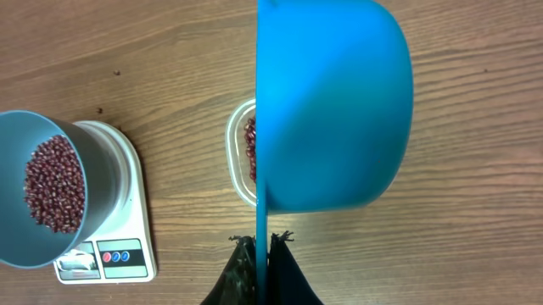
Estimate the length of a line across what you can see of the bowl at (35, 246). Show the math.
True size ≈ 15.1 cm
Opposite edges: (58, 120), (58, 257)
Size in pixels = 257 - 120 = 137 px
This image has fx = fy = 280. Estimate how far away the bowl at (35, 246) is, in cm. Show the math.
Depth = focal length × true size / size in pixels = 280 × 15.1 / 137 = 30.9 cm
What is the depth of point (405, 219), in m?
0.307
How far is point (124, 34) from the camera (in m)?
0.373
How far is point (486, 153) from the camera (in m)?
0.290
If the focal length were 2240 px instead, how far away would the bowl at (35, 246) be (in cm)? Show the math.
Depth = focal length × true size / size in pixels = 2240 × 15.1 / 137 = 246.9 cm
